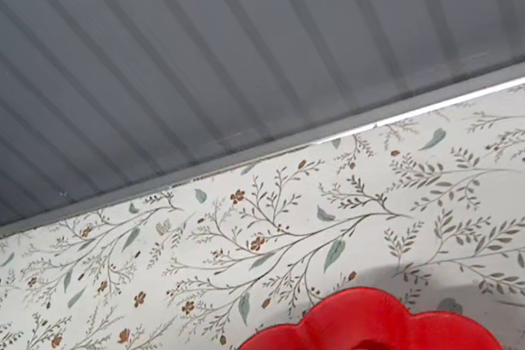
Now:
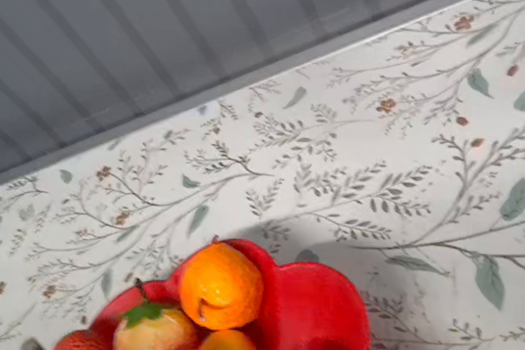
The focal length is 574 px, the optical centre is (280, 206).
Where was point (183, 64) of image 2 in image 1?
[317, 95]
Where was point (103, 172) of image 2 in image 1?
[237, 195]
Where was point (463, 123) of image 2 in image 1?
out of view
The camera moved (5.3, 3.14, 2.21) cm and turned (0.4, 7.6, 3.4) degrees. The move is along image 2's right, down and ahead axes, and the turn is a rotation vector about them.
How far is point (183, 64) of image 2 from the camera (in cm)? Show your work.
Match in image 1: (317, 95)
Lens distortion: small, but non-square pixels can throw off triangulation
Depth by eye ≈ 59.9 cm
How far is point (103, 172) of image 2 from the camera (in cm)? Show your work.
Match in image 1: (237, 195)
Lens distortion: small
Without the rotation = (237, 195) rotated by (-0.4, -7.6, -3.4) degrees = (159, 204)
Shift in x = 159 − 103 = 56 px
Pixels from centre = 159 − 280 = -121 px
Depth = (focal length × move right − pixels from centre × move ahead) ÷ shift = (574 × 5.3 − (-121) × 2.21) ÷ 56 = (3042.2 − (-267.41)) ÷ 56 = 3309.61 ÷ 56 = 59.1 cm
